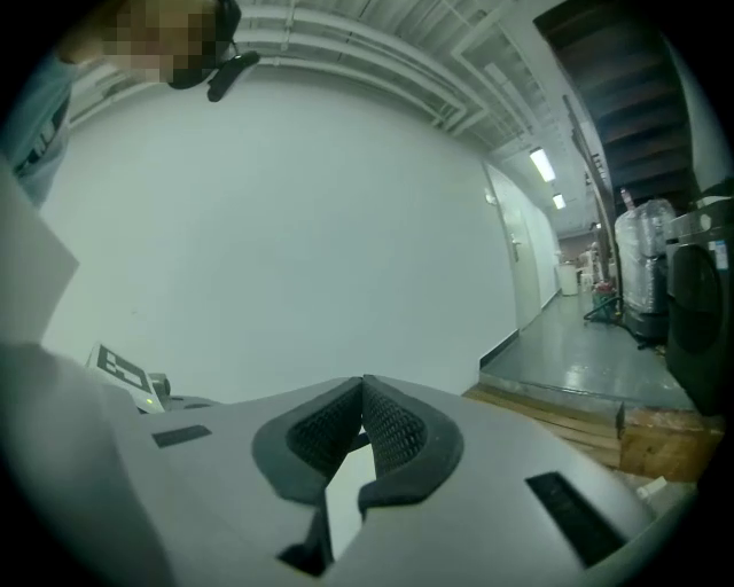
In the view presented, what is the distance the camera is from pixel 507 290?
140.2 centimetres

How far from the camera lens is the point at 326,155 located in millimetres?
747

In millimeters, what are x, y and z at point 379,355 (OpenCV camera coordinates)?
(57, 309, 776)

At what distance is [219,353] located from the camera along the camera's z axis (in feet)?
1.620

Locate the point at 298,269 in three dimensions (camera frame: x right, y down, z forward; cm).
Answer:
(-26.6, -7.7, 65.2)

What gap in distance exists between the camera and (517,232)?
169.0 cm

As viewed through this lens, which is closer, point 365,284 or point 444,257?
point 365,284

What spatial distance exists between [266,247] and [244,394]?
572 millimetres

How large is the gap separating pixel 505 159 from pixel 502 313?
85.41 inches

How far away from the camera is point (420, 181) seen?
1.016 metres

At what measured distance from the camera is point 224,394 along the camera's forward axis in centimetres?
47.9

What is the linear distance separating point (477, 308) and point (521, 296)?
99.4 cm

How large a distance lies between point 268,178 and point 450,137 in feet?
5.892

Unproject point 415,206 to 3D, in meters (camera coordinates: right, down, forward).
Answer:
(0.295, -0.499, 0.967)

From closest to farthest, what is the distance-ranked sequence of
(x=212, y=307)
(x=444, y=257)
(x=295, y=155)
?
(x=212, y=307) < (x=295, y=155) < (x=444, y=257)

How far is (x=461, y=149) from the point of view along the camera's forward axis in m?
1.372

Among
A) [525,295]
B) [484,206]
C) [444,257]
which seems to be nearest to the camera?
[444,257]

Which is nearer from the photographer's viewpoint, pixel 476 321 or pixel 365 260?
pixel 365 260

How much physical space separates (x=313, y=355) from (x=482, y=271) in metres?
1.322

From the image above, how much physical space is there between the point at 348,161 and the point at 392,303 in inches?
30.91

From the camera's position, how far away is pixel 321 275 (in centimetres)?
69.2

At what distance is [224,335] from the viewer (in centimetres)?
50.9

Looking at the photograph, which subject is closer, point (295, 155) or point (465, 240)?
point (295, 155)
